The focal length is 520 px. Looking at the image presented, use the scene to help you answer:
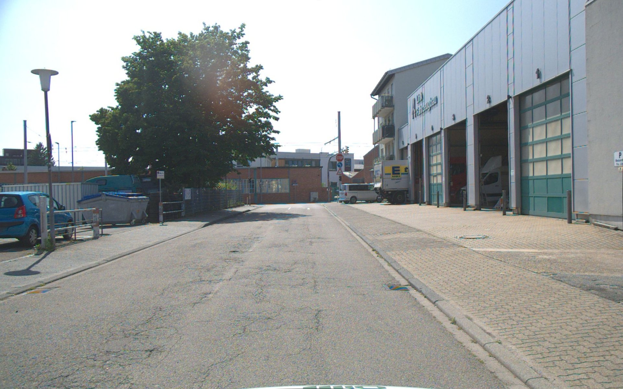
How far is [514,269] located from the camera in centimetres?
906

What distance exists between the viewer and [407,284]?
29.8ft

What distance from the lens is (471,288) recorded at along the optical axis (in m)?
7.84

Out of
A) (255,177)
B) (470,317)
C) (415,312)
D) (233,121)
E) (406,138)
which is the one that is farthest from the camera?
(255,177)

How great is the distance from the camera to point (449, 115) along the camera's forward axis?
31.7 meters

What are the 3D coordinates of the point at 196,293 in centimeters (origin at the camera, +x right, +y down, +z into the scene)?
(-187, 151, 813)

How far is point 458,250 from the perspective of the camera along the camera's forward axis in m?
12.3

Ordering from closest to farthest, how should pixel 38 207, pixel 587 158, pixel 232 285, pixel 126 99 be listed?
pixel 232 285 < pixel 38 207 < pixel 587 158 < pixel 126 99

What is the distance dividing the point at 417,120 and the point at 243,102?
13.9 meters

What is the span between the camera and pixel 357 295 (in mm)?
7870

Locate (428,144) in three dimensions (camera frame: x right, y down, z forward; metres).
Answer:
(8.23, -3.32, 38.52)

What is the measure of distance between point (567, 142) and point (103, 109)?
97.8 ft

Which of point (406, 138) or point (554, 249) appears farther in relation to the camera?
point (406, 138)

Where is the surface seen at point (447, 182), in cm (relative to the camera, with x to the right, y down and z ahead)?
(831, -53, 3315)

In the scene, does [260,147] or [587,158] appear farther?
[260,147]

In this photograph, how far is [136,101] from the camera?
33.2 metres

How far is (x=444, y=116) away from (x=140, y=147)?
20.1 meters

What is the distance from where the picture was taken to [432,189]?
37.5 metres

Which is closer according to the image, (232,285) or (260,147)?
(232,285)

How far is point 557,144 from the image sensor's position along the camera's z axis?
61.7 ft

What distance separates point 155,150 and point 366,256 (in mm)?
23087

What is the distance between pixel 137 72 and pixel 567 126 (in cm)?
2686

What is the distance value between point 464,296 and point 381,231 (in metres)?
11.2
